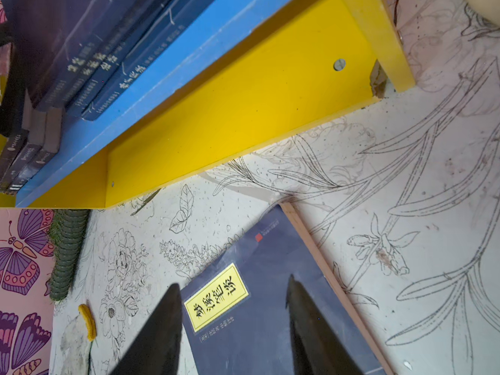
Looking at this image, is the gripper to the left of the yellow label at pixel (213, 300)? (Y/N)
N

Does forward motion of 0.074 metres put the gripper's fingertips on the near side of the point level with the yellow label? (Y/N)
Y

